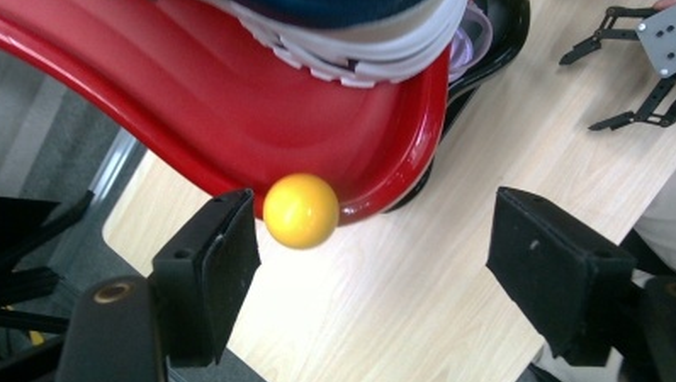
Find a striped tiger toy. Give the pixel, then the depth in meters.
not in view

Where in the image do you see the yellow knob, and how far from the camera (in meters)?
[301, 211], 0.14 metres

Is pixel [179, 94] nearer the camera than pixel [602, 230], or is it the reverse?
pixel [179, 94]

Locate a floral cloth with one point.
not in frame

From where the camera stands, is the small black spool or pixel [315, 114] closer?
not in view

